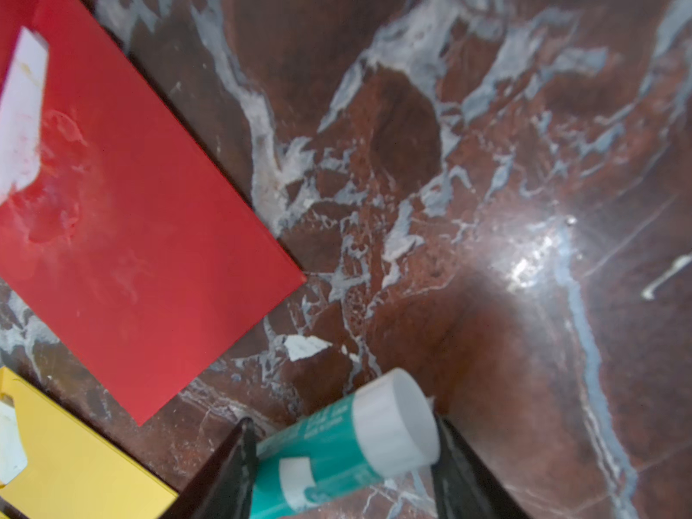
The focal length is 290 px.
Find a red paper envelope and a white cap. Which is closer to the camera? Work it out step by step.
Red paper envelope: at (131, 245), depth: about 10.3 cm
White cap: at (393, 420), depth: about 7.0 cm
Compare the depths: 7.0 < 10.3
Closer: white cap
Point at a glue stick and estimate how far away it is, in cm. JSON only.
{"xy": [367, 438], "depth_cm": 7.2}
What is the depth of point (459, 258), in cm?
8.0
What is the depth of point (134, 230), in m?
0.10
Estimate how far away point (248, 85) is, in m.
0.08
